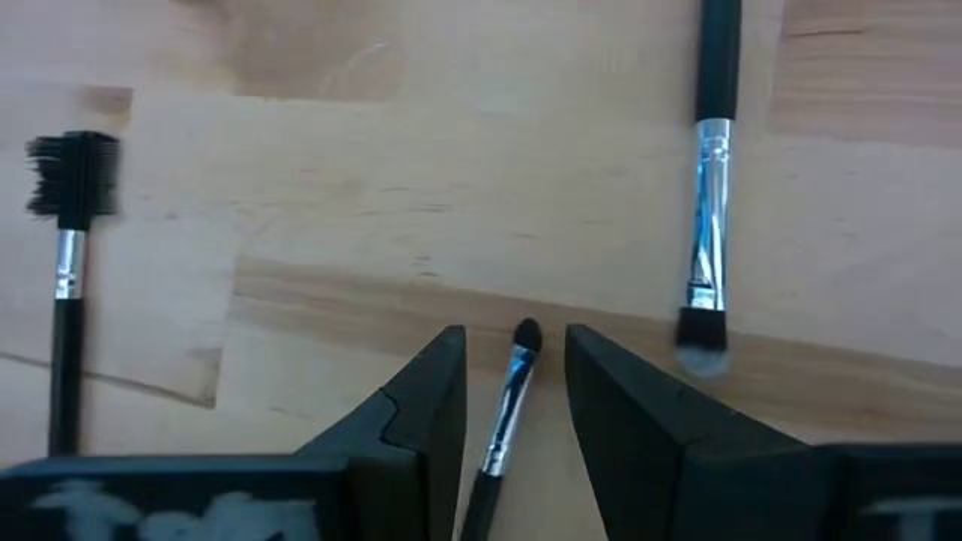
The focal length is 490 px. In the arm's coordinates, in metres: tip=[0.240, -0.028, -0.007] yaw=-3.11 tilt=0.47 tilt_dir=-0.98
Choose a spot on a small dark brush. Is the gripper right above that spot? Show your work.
Small dark brush: pixel (511, 394)
Going straight down, the gripper lands at: (531, 346)
Gap right in the picture ≈ -0.004 m
Gap up in the picture ≈ -0.012 m
Picture right, in the arm's axes = (cos(yaw), sin(yaw)) = (cos(-3.11), sin(-3.11)) = (-1.000, -0.032)
Picture up, in the arm's axes = (-sin(yaw), cos(yaw)) = (0.032, -1.000)
Move = gap right * picture right + gap up * picture up = -0.004 * (-1.000, -0.032) + (-0.012) * (0.032, -1.000) = (0.004, 0.012) m
New position = tip + move = (0.240, -0.028) + (0.004, 0.012) = (0.244, -0.016) m
Distance to move = sqrt(0.004^2 + 0.012^2) = 0.013 m
Lined up (within 0.02 m)? 0.013 < 0.02, so yes
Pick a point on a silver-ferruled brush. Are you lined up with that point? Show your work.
Silver-ferruled brush: pixel (704, 226)
Going straight down, the gripper lands at: (531, 346)
Gap right in the picture ≈ 0.039 m
Gap up in the picture ≈ 0.027 m
Picture right, in the arm's axes = (cos(yaw), sin(yaw)) = (cos(-3.11), sin(-3.11)) = (-1.000, -0.032)
Picture up, in the arm's axes = (-sin(yaw), cos(yaw)) = (0.032, -1.000)
Move = gap right * picture right + gap up * picture up = 0.039 * (-1.000, -0.032) + 0.027 * (0.032, -1.000) = (-0.038, -0.028) m
New position = tip + move = (0.240, -0.028) + (-0.038, -0.028) = (0.202, -0.056) m
Distance to move = sqrt((-0.038)^2 + (-0.028)^2) = 0.047 m
Lined up (within 0.02 m)? 0.047 >= 0.02, so no
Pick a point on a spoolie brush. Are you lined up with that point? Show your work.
Spoolie brush: pixel (63, 257)
Going straight down, the gripper lands at: (531, 346)
Gap right in the picture ≈ -0.140 m
Gap up in the picture ≈ 0.022 m
Picture right, in the arm's axes = (cos(yaw), sin(yaw)) = (cos(-3.11), sin(-3.11)) = (-1.000, -0.032)
Picture up, in the arm's axes = (-sin(yaw), cos(yaw)) = (0.032, -1.000)
Move = gap right * picture right + gap up * picture up = -0.140 * (-1.000, -0.032) + 0.022 * (0.032, -1.000) = (0.141, -0.018) m
New position = tip + move = (0.240, -0.028) + (0.141, -0.018) = (0.381, -0.046) m
Distance to move = sqrt(0.141^2 + (-0.018)^2) = 0.142 m
Lined up (within 0.02 m)? 0.142 >= 0.02, so no
